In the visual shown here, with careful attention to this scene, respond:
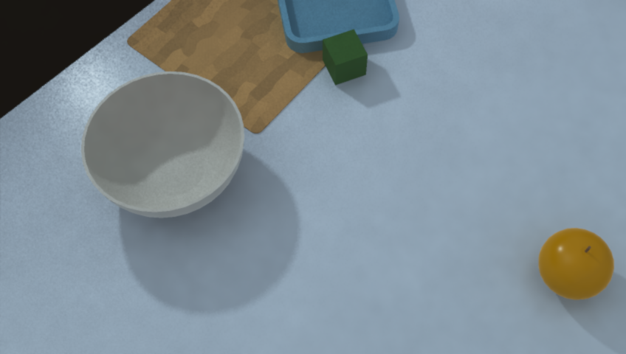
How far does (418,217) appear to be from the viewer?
0.753 m

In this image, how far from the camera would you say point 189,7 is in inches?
34.79

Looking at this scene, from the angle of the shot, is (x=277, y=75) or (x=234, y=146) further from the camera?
(x=277, y=75)

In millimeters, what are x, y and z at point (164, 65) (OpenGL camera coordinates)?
(-171, 129, -845)

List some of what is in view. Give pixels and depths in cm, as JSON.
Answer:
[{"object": "bowl", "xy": [163, 144], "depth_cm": 79.3}]

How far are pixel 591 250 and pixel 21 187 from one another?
57.5 cm

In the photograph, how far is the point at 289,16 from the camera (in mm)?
871

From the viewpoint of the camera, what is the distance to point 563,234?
0.686 metres

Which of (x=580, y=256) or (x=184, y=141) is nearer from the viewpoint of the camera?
(x=580, y=256)

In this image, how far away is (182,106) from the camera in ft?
2.584

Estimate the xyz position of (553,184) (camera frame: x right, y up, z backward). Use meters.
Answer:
(0.252, -0.007, -0.770)

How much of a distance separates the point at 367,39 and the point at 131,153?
0.981ft

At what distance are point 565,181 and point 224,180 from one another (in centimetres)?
35.8

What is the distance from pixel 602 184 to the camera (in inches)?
30.25

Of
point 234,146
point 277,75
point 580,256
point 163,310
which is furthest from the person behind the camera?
point 277,75

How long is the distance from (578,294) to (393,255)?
0.579 ft

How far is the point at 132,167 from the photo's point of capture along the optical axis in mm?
777

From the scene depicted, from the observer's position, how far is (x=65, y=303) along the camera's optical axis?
2.349ft
